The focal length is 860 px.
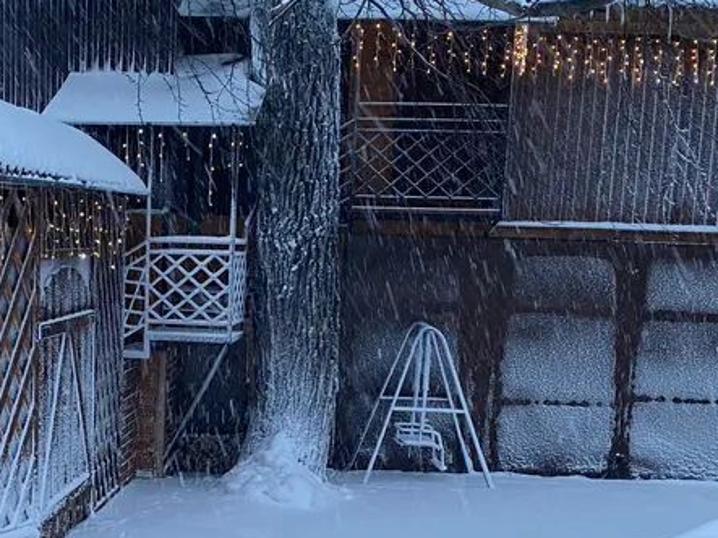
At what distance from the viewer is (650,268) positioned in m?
7.71

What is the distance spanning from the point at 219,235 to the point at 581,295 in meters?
3.04

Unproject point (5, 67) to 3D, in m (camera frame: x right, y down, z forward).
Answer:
(-3.06, -1.76, 7.01)

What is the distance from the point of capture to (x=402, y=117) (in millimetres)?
6739

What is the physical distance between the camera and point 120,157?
21.9 feet

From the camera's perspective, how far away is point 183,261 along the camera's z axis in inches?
250

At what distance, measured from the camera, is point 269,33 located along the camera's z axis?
5.95 m

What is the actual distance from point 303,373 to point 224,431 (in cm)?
112

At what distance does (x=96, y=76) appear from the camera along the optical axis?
6.70 meters

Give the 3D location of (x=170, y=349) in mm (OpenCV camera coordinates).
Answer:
(-1500, 645, 6733)

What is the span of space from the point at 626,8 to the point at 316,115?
99.0 inches

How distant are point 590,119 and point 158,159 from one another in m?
3.47

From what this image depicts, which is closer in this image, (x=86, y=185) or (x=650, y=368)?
(x=86, y=185)

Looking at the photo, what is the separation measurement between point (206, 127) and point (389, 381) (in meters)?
2.77

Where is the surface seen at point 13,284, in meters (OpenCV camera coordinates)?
(-1.94, 0.09, 4.58)

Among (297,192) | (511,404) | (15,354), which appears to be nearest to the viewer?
(15,354)

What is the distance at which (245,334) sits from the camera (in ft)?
22.7

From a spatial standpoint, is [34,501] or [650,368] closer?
[34,501]

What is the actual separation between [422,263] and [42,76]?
359cm

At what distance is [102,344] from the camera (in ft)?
19.2

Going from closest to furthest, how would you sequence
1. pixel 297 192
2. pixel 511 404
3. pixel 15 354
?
pixel 15 354 < pixel 297 192 < pixel 511 404

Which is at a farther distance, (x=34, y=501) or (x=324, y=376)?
(x=324, y=376)

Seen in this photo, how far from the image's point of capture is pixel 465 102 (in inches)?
273
